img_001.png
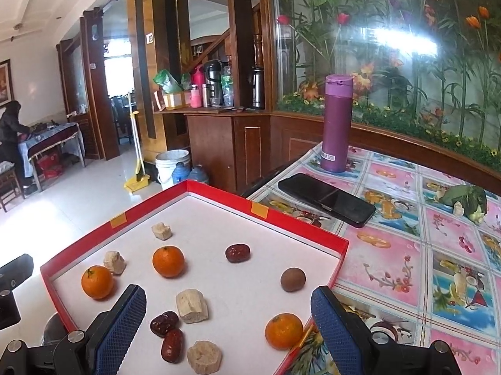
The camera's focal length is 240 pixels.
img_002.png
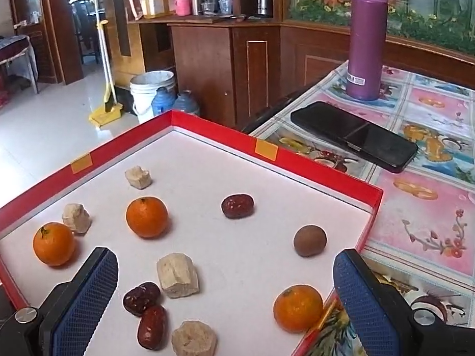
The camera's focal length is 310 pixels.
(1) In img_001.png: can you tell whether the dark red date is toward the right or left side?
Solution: left
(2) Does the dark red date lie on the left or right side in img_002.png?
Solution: left
